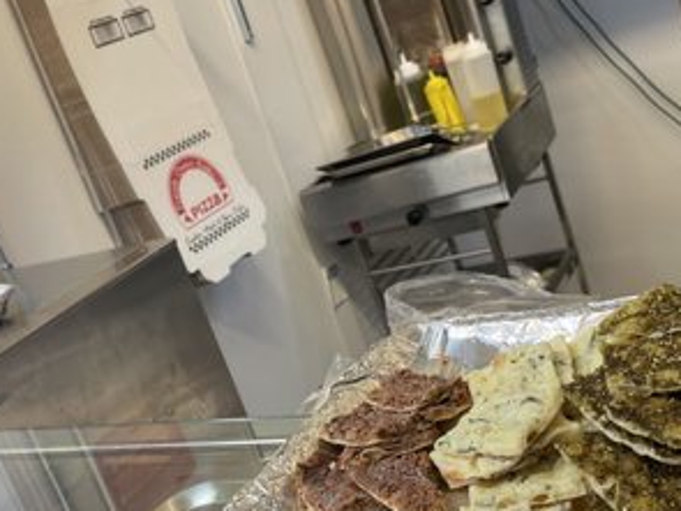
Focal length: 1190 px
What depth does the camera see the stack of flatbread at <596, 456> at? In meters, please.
0.84
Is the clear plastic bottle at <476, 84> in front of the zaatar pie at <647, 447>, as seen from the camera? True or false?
false
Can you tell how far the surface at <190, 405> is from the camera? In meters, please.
1.57
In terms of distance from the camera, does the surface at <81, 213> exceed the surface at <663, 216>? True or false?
false
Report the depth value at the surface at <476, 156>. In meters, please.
1.98
